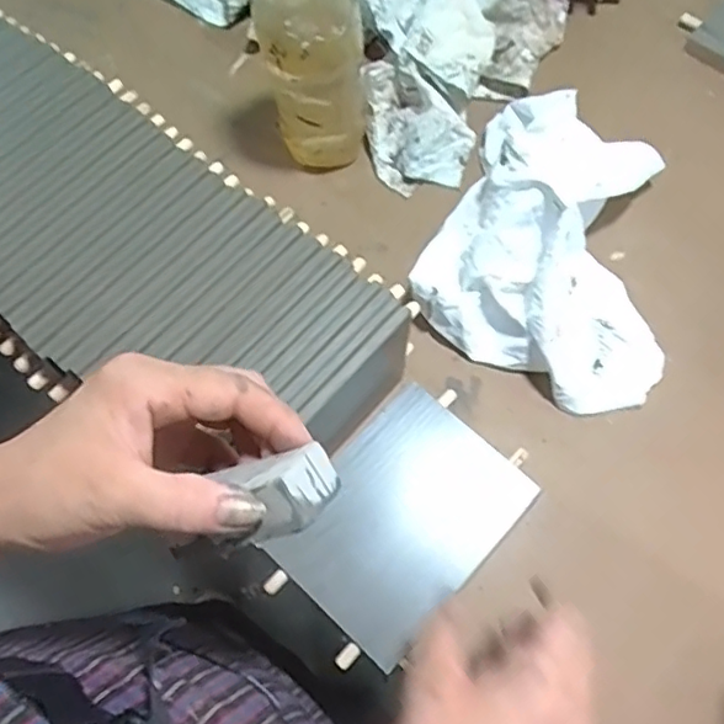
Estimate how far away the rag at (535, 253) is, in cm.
49.0
